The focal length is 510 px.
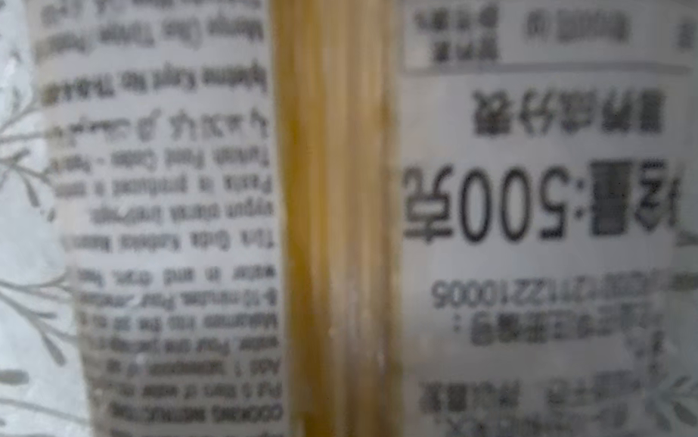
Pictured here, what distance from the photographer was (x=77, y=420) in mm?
94

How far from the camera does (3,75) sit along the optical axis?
9.1cm

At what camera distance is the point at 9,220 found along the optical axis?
9.3 cm

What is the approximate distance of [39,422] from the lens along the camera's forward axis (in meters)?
0.095

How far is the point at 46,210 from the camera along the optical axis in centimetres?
9.2

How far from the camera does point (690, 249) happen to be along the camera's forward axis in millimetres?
82
